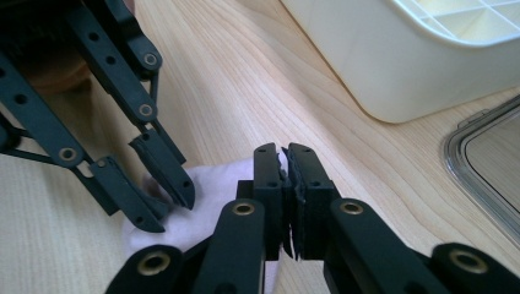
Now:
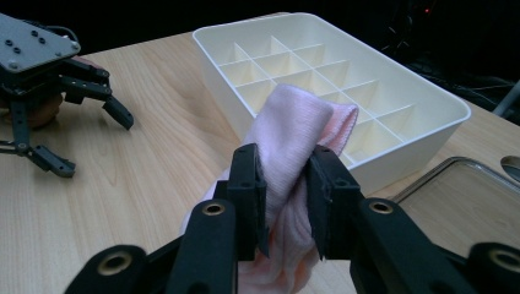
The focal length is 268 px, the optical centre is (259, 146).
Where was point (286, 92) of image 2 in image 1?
moved
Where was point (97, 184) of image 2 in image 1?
hidden
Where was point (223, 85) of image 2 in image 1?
out of view
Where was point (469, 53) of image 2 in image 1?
out of view
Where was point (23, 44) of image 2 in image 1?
out of view
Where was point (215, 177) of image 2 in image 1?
[270, 62]
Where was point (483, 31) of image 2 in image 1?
out of view
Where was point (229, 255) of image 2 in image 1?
on the gripper
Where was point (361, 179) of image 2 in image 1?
[484, 71]
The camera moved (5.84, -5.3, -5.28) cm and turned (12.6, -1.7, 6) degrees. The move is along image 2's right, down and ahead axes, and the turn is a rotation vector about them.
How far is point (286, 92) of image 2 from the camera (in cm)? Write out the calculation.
Same point in image 1: it moved, so can't triangulate
Depth by eye ≈ 9.9 cm
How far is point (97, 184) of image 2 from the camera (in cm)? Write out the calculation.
Same point in image 1: hidden, so can't triangulate
Depth by eye ≈ 27.3 cm
